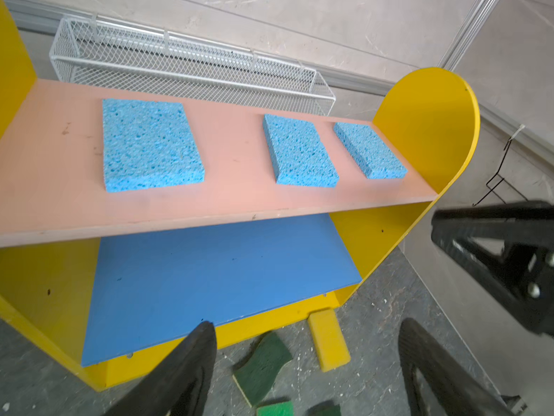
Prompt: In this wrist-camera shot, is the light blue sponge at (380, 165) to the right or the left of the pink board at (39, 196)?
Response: Right

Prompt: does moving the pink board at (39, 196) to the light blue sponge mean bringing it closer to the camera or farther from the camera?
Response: Farther

